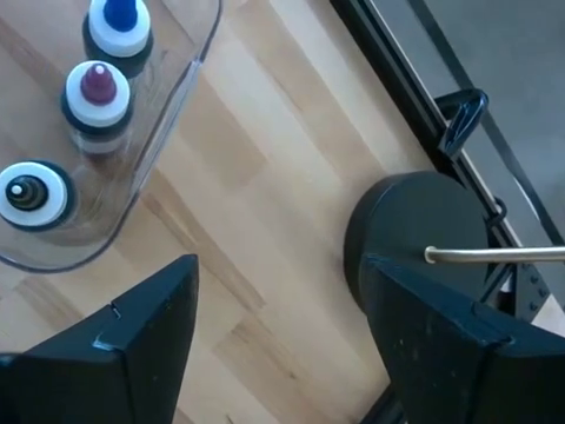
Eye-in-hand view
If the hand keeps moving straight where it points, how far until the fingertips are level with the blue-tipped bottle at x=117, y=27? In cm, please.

Around 9.9cm to go.

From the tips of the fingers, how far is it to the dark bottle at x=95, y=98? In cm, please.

About 12.3cm from the dark bottle at x=95, y=98.

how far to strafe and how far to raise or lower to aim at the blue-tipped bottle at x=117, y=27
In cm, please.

Shift 7.4cm to the left and 7.3cm up.

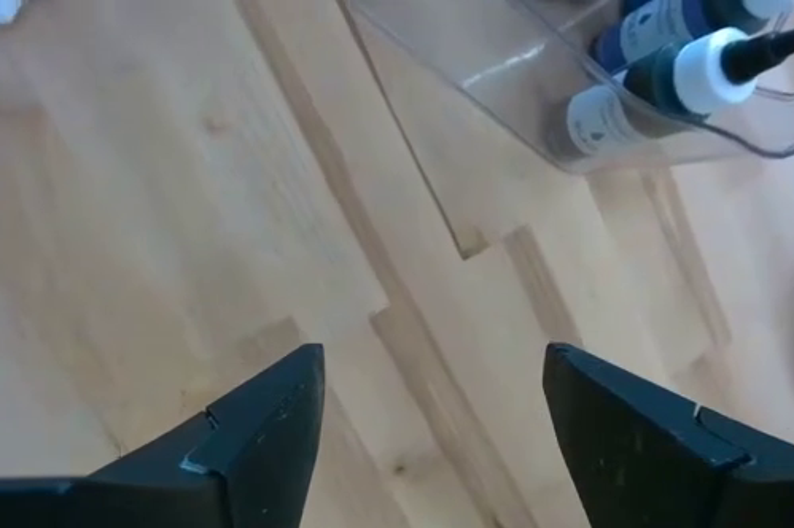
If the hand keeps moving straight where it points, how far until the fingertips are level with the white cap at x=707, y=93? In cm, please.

Around 10.3cm to go.

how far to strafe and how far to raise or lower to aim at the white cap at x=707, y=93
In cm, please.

Shift 10.1cm to the right and 5.6cm up.

